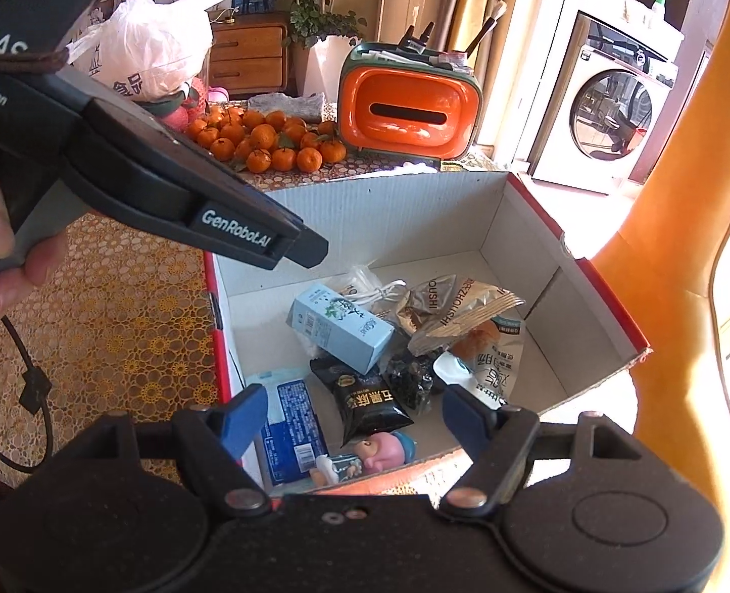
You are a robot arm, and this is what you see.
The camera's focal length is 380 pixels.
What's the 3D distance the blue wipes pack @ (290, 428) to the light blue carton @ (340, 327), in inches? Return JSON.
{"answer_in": 3.2}
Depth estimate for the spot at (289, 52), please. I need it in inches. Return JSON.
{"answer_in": 54.7}
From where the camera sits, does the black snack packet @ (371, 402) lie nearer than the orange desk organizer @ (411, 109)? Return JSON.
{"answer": true}
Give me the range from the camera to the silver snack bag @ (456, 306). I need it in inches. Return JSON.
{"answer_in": 10.3}
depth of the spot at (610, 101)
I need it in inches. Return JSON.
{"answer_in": 49.1}
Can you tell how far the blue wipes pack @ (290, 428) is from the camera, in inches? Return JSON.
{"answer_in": 10.0}
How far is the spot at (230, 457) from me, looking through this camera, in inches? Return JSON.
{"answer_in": 2.7}
